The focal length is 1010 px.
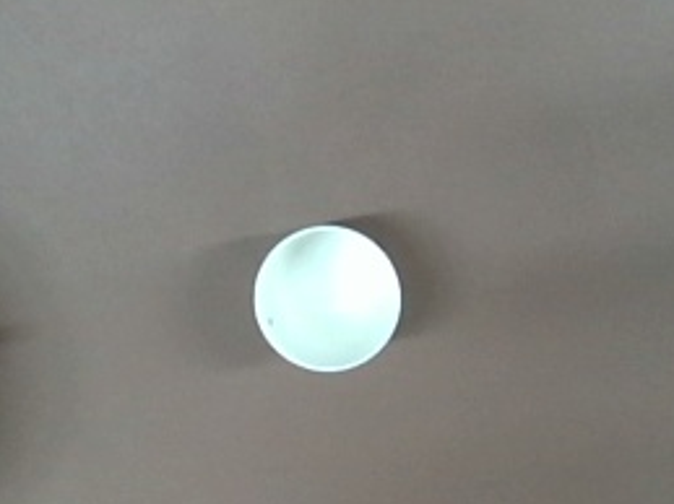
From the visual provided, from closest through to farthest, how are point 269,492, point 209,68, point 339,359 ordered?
point 339,359
point 209,68
point 269,492

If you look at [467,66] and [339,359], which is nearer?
[339,359]

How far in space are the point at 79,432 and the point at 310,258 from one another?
203mm

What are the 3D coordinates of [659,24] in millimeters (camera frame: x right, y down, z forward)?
(188, -132, 590)

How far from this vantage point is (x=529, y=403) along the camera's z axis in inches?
24.50

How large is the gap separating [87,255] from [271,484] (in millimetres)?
181

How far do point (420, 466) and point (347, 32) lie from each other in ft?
0.879

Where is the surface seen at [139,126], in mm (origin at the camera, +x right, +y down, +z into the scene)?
(-116, -74, 594)

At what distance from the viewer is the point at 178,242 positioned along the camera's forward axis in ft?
1.984

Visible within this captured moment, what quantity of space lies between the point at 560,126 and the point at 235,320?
22.6 cm

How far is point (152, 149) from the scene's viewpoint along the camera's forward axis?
0.596m

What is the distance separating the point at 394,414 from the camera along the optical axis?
622 mm

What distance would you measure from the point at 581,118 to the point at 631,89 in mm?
33

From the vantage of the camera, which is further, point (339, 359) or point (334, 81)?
point (334, 81)

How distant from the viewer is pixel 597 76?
594 mm

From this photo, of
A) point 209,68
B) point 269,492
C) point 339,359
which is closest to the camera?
point 339,359

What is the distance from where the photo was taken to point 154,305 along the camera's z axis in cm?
61.0

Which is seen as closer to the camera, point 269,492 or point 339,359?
point 339,359

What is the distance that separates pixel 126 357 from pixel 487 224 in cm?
23.3

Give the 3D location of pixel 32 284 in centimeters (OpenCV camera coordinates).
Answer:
(-18.4, 2.0, 60.7)

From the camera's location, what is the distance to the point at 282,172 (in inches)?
23.60

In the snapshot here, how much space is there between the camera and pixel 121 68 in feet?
1.932

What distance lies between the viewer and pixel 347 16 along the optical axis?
0.586 m
